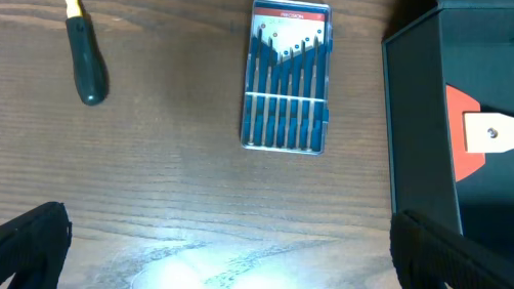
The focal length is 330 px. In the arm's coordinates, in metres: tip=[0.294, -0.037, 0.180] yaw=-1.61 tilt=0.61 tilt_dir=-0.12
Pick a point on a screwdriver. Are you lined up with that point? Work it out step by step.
Screwdriver: pixel (90, 78)
Going straight down, the gripper lands at: (218, 178)
Gap right in the image ≈ -0.106 m
Gap up in the image ≈ 0.080 m
Image right, in the arm's axes = (cos(yaw), sin(yaw)) = (cos(-1.61), sin(-1.61)) = (-0.039, -0.999)
Image up, in the arm's axes = (-sin(yaw), cos(yaw)) = (0.999, -0.039)
Move = gap right · image right + gap up · image up = -0.106 · (-0.039, -0.999) + 0.080 · (0.999, -0.039) = (0.084, 0.103) m
New position = tip + move = (0.294, -0.037) + (0.084, 0.103) = (0.378, 0.066) m
Distance to move = √(0.084² + 0.103²) = 0.133 m
Lined up (within 0.02 m)? 0.133 ≥ 0.02, so no
